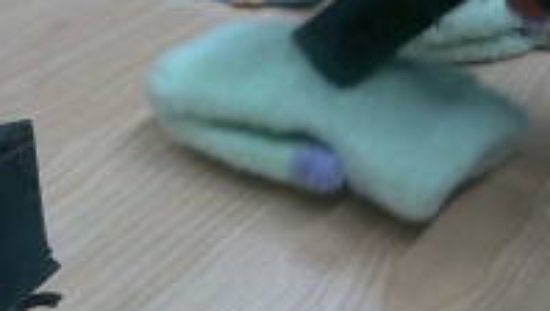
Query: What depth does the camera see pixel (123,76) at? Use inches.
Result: 10.2
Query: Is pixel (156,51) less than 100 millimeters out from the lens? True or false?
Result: False.
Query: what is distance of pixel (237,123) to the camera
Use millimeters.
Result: 192
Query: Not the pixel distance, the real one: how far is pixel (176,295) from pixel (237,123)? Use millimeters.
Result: 57
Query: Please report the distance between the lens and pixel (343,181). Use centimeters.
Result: 19.8
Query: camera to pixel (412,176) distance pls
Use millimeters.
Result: 167
